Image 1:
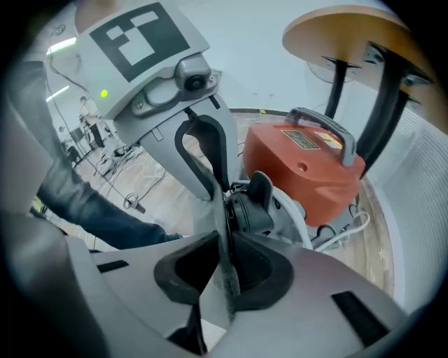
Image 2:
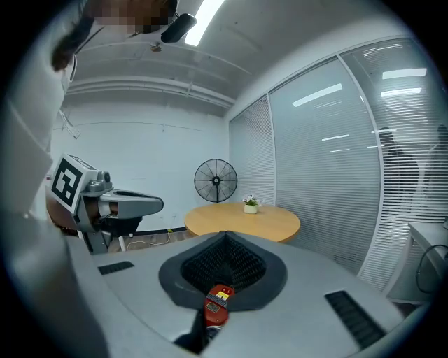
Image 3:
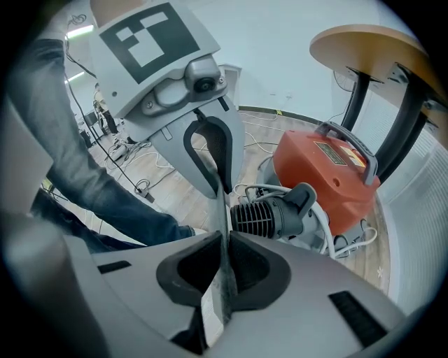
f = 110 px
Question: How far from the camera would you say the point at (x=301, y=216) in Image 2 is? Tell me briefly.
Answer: 96.1 centimetres from the camera.

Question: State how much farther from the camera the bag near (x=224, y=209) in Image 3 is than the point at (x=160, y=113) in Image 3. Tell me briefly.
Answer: That's about 5.4 centimetres.

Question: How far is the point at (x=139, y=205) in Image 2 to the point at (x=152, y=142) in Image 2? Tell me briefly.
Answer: Just about 213.4 centimetres.

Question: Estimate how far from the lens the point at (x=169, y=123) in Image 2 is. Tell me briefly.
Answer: Around 182.5 centimetres.

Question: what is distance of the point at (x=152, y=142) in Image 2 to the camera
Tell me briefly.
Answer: It's about 169.6 centimetres away.

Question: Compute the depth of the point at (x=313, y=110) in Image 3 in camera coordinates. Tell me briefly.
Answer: I'd estimate 121.8 centimetres.

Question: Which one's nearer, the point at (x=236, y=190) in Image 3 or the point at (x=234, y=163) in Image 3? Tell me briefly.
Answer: the point at (x=234, y=163) in Image 3

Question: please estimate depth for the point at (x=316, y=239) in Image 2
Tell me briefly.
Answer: It's about 78.8 centimetres away.

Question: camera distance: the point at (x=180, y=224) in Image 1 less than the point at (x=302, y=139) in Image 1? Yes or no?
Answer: no

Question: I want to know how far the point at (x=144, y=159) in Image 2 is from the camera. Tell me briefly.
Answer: I'd say 163.9 centimetres.

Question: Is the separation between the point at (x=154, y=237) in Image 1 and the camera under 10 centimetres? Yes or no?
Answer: no

